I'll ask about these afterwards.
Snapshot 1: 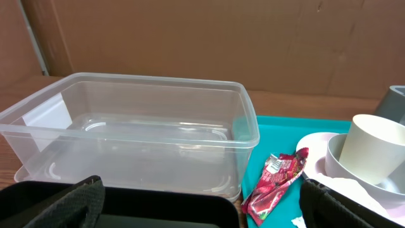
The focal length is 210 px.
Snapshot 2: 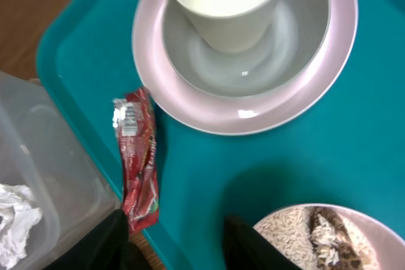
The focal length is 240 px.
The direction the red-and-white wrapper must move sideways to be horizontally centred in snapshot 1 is left.
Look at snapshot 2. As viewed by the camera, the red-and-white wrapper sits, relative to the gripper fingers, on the left.
